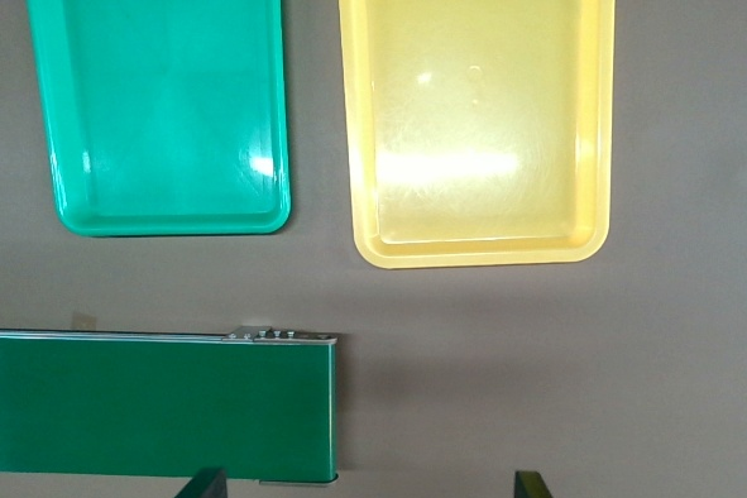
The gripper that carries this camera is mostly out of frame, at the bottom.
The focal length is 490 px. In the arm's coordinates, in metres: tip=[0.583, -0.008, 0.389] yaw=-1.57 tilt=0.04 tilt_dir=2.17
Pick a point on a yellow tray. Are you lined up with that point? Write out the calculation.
Yellow tray: pixel (478, 100)
Spot straight below the gripper: (406, 310)
Gap right in the image ~ 0.080 m
Gap up in the image ~ 0.222 m
Image right, in the arm's axes = (cos(yaw), sin(yaw)) = (cos(-1.57), sin(-1.57)) = (0.001, -1.000)
Image up, in the arm's axes = (-sin(yaw), cos(yaw)) = (1.000, 0.001)
Move = gap right * image right + gap up * image up = 0.080 * (0.001, -1.000) + 0.222 * (1.000, 0.001) = (0.222, -0.080) m
Target = tip + move = (0.583, -0.008) + (0.222, -0.080) = (0.805, -0.088) m
Length of the move = sqrt(0.222**2 + (-0.080)**2) = 0.236 m
Lined up (within 0.02 m)? 0.236 >= 0.02, so no
